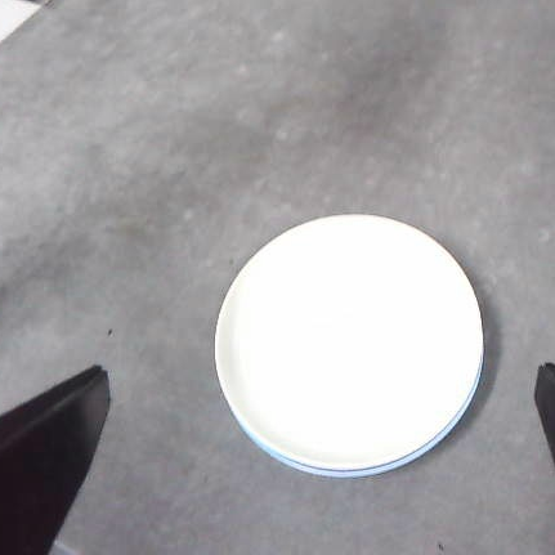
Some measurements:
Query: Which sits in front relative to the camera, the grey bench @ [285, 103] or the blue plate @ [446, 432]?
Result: the blue plate
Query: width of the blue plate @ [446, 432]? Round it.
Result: approximately 21 cm
